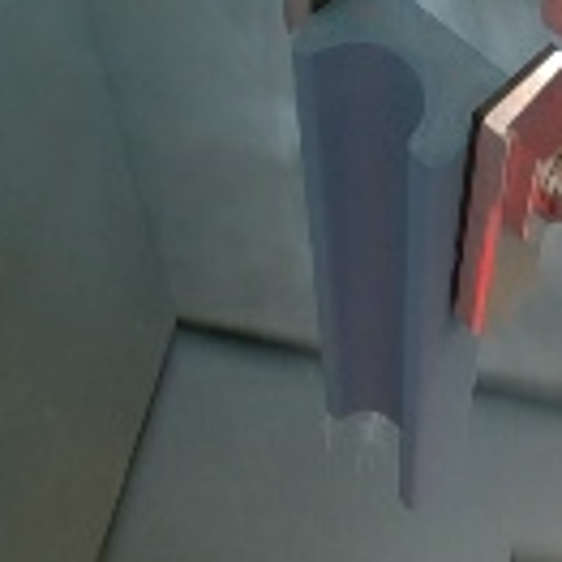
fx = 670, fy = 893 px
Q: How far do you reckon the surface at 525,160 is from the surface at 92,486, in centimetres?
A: Somewhere around 30 cm.
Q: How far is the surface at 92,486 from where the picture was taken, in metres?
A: That's 0.35 m.
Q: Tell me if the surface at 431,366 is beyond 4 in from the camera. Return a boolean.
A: True
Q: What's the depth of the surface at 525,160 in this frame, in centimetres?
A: Around 10 cm.
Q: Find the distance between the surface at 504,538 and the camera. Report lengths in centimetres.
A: Estimated at 36 cm.
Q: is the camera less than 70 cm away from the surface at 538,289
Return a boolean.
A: True
